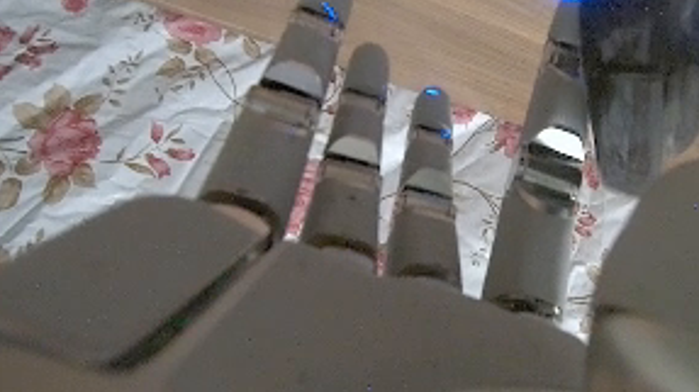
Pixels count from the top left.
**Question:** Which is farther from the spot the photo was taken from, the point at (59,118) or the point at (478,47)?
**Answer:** the point at (59,118)

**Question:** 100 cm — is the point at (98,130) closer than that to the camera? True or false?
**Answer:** true

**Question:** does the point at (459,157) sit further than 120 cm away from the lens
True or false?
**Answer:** false

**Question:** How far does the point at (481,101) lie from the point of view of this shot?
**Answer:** 60.2 cm

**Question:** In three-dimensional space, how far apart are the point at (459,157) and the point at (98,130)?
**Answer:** 34.9 cm

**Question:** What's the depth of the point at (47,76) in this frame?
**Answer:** 59.1 cm

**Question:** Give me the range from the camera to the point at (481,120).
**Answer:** 63.2 cm

